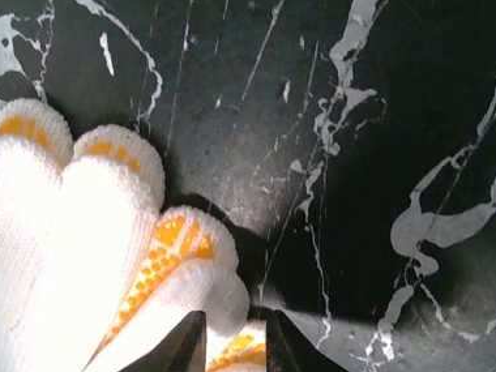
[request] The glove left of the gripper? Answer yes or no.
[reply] yes
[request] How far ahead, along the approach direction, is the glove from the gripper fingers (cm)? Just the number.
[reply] 1.5
